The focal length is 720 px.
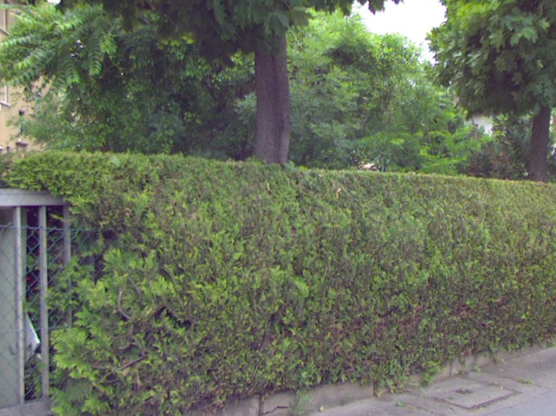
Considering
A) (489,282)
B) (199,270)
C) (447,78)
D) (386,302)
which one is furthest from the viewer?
(447,78)

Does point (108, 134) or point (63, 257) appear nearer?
point (63, 257)

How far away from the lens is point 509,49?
721 cm

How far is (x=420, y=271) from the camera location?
545 cm

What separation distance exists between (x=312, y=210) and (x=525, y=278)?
2.90 metres

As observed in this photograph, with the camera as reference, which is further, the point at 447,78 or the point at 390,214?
the point at 447,78

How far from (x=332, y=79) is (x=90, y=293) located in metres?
8.62

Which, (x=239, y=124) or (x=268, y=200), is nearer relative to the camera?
(x=268, y=200)

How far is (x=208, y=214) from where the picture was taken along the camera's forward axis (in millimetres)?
4008

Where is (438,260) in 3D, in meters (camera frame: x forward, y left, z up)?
(5.62, -1.21, -0.39)

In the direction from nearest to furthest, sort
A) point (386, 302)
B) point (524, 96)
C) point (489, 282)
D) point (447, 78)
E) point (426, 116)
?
point (386, 302), point (489, 282), point (524, 96), point (447, 78), point (426, 116)

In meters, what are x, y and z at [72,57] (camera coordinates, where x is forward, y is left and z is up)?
(11.68, 3.38, 2.37)

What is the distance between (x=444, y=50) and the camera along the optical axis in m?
7.97

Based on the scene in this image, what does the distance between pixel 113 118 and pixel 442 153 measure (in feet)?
21.1

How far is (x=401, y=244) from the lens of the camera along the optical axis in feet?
17.4

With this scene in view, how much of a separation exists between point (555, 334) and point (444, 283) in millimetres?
2410

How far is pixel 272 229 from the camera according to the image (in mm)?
4362

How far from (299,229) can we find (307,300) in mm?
430

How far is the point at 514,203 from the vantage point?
6569 millimetres

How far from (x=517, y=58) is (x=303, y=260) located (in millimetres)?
3979

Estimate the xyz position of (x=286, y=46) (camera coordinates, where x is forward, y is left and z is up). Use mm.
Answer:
(4824, -52, 1036)

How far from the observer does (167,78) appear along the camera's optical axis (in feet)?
42.1

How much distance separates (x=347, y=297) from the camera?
4888 mm
